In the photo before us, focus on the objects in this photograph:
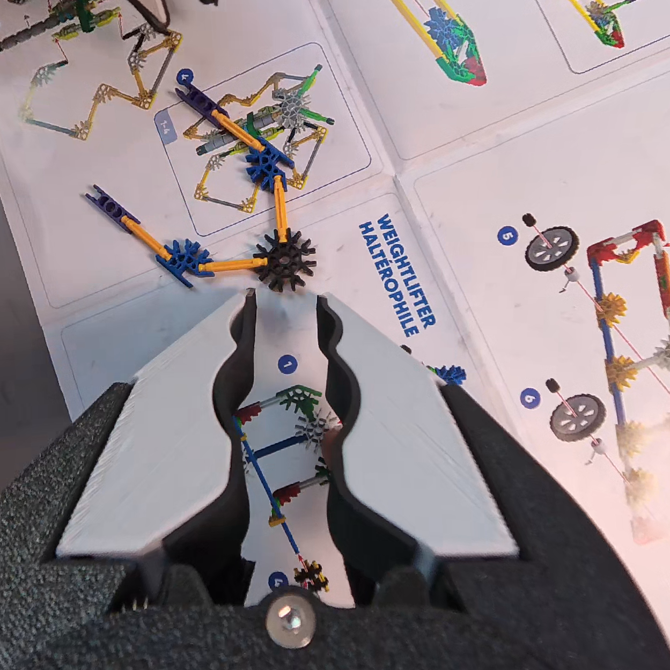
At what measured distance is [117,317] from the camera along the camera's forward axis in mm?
154

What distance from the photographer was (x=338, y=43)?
168 millimetres

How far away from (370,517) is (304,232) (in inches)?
4.48

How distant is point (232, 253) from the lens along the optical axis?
15.8 centimetres

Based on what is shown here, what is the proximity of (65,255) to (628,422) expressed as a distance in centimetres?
20.8

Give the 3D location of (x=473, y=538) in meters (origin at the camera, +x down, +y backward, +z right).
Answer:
(0.031, -0.067, 0.020)

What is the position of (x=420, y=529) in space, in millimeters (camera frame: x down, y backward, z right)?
(30, -68, 12)

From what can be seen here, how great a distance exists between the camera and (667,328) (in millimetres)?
156

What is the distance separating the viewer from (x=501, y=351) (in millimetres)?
155

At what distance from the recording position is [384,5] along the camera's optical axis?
0.170 m

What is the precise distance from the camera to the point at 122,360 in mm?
152

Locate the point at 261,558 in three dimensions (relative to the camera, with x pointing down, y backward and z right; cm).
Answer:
(7.7, -14.5, -2.7)

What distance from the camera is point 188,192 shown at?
161mm

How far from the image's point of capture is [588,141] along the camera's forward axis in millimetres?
164

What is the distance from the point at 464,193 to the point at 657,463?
0.109 m
